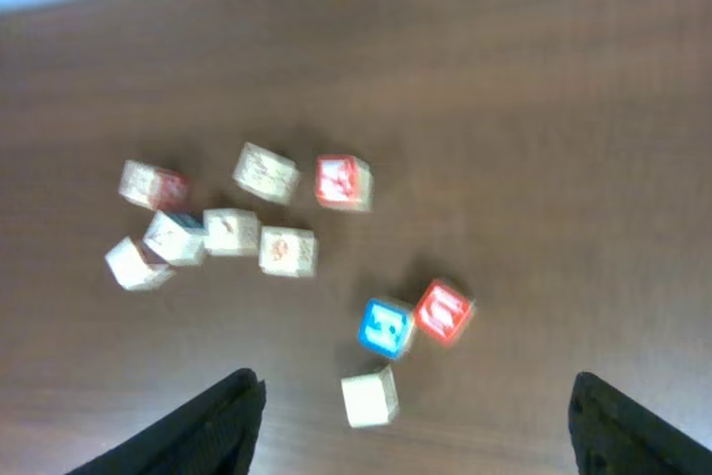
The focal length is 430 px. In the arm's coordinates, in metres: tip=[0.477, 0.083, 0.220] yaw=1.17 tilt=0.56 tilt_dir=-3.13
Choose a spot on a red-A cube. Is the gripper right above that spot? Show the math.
Red-A cube: at (445, 310)
Where the gripper would land: (490, 309)
Offset right in the image ≈ -0.028 m
Offset up in the image ≈ 0.001 m
Image right, in the arm's axes = (cos(yaw), sin(yaw)) = (cos(1.17), sin(1.17)) = (0.390, 0.921)
Image up, in the arm's axes = (-sin(yaw), cos(yaw)) = (-0.921, 0.390)
Move = offset right · image right + offset up · image up = -0.028 · (0.390, 0.921) + 0.001 · (-0.921, 0.390) = (-0.012, -0.025) m
New position = tip + move = (0.477, 0.083) + (-0.012, -0.025) = (0.465, 0.058) m
Length of the move = √((-0.012)² + (-0.025)²) = 0.028 m
Lined up (within 0.02 m)? 0.028 ≥ 0.02, so no
